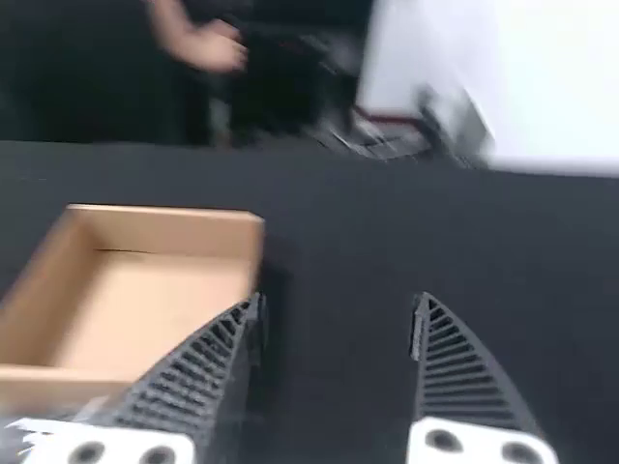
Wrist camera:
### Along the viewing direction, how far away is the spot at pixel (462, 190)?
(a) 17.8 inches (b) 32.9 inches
a

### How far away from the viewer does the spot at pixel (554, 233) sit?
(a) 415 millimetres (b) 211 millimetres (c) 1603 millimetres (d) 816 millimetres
a

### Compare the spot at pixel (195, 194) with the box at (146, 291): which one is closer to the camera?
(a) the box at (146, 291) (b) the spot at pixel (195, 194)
a

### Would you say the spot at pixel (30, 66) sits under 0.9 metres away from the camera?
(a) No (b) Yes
b

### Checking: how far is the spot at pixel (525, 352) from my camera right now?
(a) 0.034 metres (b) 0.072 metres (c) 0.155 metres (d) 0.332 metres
d

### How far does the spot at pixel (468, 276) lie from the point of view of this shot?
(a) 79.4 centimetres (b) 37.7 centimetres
b

